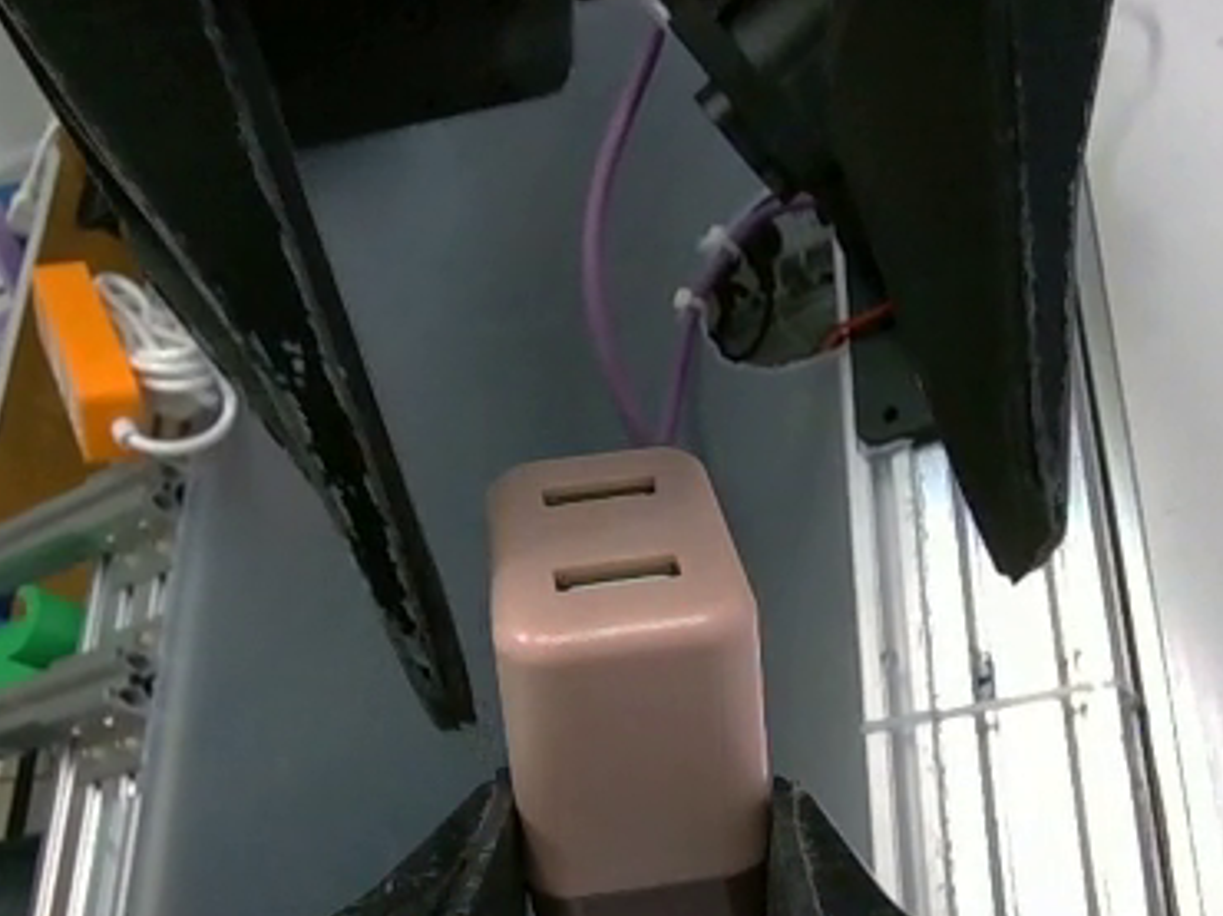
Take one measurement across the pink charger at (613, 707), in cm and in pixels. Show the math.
Real size: about 2.5 cm
Opposite edges: (505, 720), (761, 690)
Size in pixels = sqrt((761 - 505)^2 + (720 - 690)^2) = 258 px
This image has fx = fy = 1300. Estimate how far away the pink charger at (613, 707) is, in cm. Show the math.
Depth = focal length * real size / size in pixels = 1300 * 2.5 / 258 = 12.6 cm
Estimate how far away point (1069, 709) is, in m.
0.417
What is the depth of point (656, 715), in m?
0.125
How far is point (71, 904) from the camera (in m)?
0.688
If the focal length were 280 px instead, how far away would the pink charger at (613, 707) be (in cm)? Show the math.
Depth = focal length * real size / size in pixels = 280 * 2.5 / 258 = 2.7 cm
